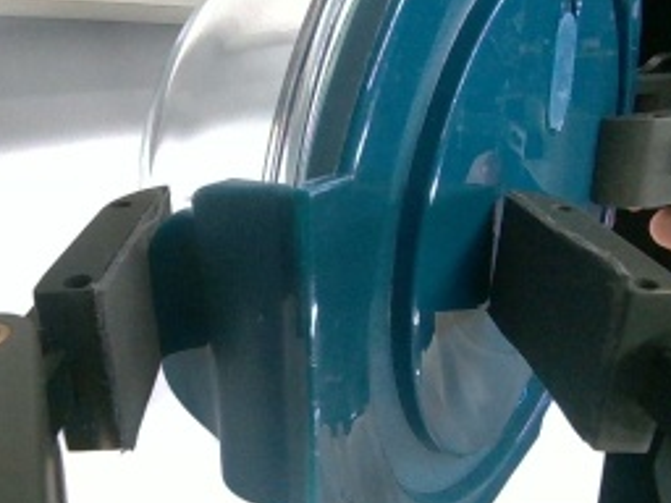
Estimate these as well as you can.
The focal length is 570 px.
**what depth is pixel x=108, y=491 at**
About 165 mm from the camera.

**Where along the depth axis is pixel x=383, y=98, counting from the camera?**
Pixel x=383, y=98 sits about 82 mm away.

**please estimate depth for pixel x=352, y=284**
It's 84 mm away.

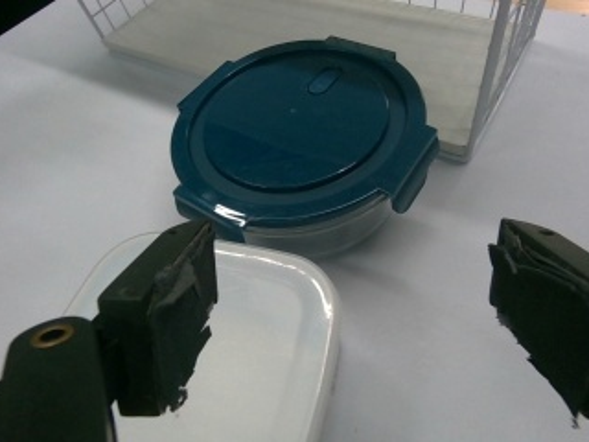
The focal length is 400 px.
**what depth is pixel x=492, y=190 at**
About 256 mm from the camera.

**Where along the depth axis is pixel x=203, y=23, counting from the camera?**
Pixel x=203, y=23 sits about 410 mm away.

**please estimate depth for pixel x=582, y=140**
It's 264 mm away.

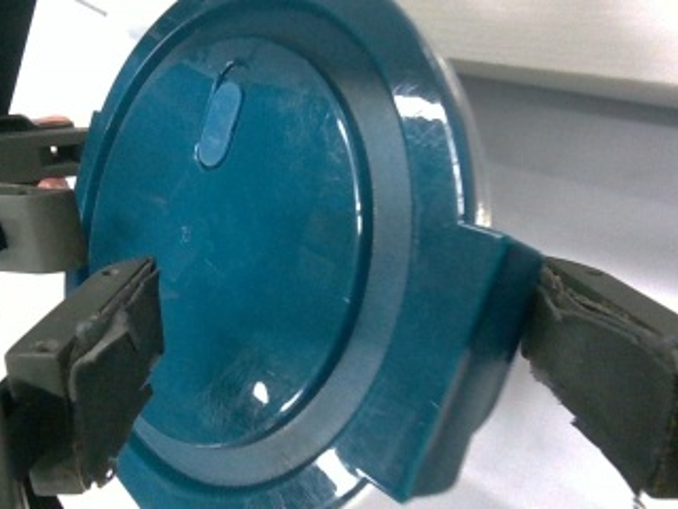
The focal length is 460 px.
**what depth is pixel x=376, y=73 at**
About 91 mm from the camera.

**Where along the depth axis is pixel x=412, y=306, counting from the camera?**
Pixel x=412, y=306 sits about 82 mm away.

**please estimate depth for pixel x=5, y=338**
It's 349 mm away.

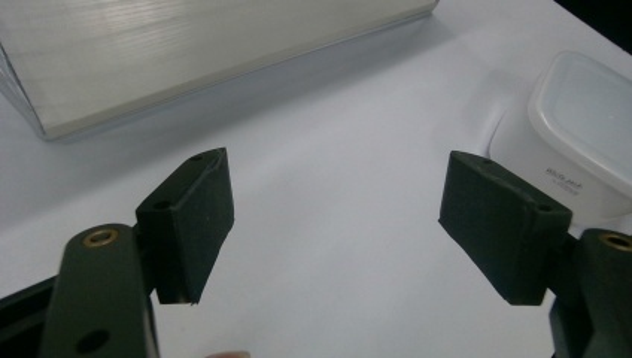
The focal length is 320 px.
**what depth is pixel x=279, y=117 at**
About 257 mm from the camera.

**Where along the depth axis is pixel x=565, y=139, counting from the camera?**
Pixel x=565, y=139 sits about 219 mm away.

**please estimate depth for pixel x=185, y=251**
It's 76 mm away.

